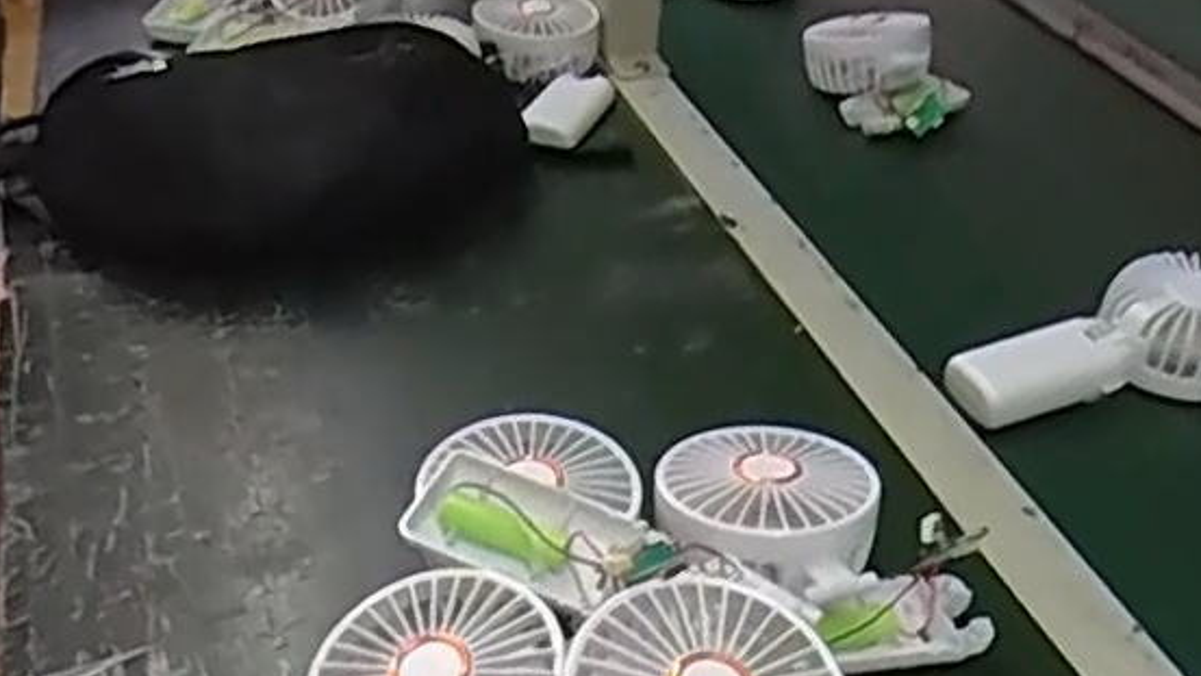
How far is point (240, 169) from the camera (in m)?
0.636
